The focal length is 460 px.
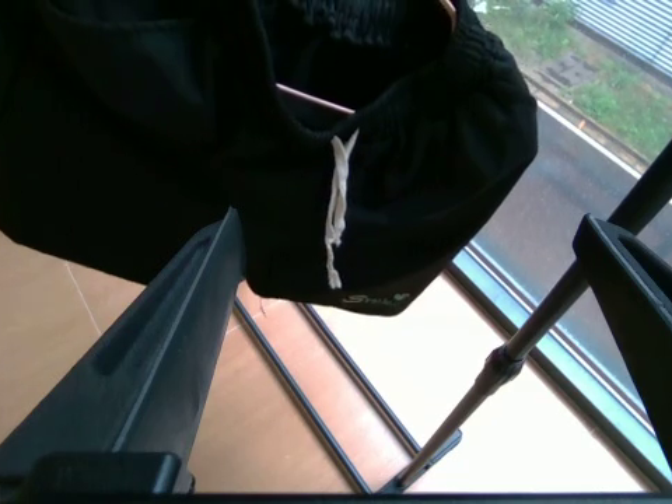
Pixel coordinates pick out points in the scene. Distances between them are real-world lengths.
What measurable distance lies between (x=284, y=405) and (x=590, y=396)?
35.10 inches

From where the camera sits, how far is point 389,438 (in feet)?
3.982

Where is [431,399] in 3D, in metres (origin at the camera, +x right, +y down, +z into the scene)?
(0.277, 0.423, 1.279)

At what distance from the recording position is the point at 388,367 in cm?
132.7

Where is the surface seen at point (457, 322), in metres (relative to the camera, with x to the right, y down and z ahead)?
(0.386, 0.224, 1.408)

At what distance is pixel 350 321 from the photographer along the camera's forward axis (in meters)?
1.398

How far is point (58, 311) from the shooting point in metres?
1.293

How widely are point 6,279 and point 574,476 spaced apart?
5.473 feet

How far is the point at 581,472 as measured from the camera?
1.196m

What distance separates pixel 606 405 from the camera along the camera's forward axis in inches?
49.61

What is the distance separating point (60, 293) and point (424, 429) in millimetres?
1076

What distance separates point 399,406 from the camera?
1266 millimetres

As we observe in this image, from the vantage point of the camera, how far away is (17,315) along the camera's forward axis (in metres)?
1.283

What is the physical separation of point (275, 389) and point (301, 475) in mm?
233

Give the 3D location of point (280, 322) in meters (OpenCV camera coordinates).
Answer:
(-0.161, 0.214, 1.392)

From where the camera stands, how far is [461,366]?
4.372 feet

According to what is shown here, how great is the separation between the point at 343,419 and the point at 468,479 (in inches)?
14.61

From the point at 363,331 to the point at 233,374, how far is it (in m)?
0.393
